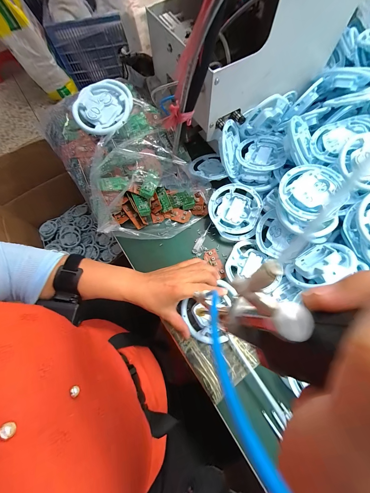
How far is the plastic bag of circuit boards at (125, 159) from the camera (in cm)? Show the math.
Edges: (86, 87), (172, 237)
Actual size: about 36.2 cm
Size in pixels = sqrt((172 - 86)^2 + (237 - 87)^2) = 173 px
Focal length: about 210 px
Depth = focal length * actual size / size in pixels = 210 * 36.2 / 173 = 43.9 cm
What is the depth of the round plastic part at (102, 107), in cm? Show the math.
Edges: (72, 107), (132, 107)
Actual size: about 11.6 cm
Size in pixels = 132 - 72 = 60 px
Depth = focal length * actual size / size in pixels = 210 * 11.6 / 60 = 40.6 cm
